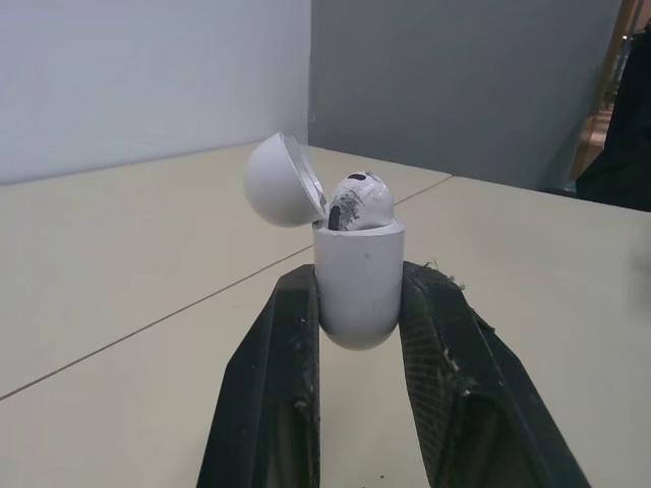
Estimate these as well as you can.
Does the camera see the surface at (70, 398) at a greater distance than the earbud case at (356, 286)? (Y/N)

Y

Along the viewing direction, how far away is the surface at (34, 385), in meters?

The depth is 0.201 meters.

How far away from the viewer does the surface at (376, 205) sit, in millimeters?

The depth is 80 millimeters.

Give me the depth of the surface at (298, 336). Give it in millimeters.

It's about 66 millimeters away.

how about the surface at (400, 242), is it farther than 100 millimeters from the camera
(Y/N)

N

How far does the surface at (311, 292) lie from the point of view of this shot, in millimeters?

Close to 77 millimeters.

